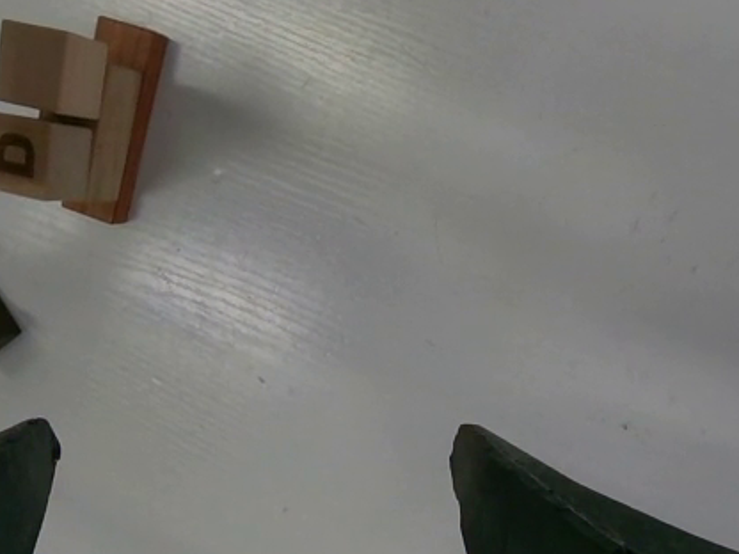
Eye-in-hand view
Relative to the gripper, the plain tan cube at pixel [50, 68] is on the left.
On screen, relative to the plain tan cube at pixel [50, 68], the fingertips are lower.
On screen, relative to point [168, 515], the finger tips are higher.
